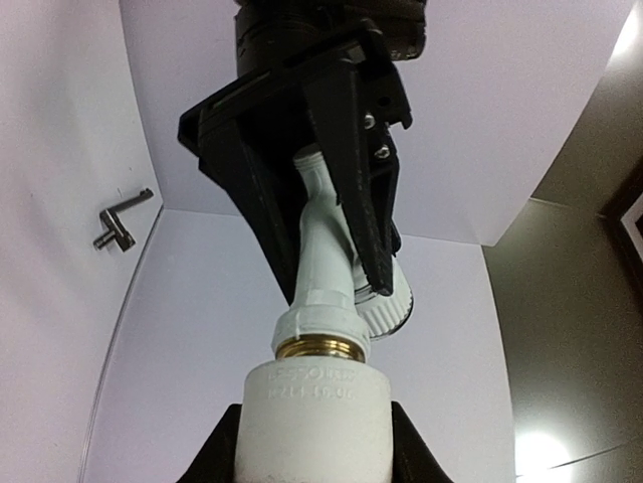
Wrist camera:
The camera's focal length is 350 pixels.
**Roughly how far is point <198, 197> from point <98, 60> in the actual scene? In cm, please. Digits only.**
46.5

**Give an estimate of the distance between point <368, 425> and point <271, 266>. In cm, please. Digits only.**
7.0

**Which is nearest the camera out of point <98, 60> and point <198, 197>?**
point <98, 60>

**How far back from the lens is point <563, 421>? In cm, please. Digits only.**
71.2

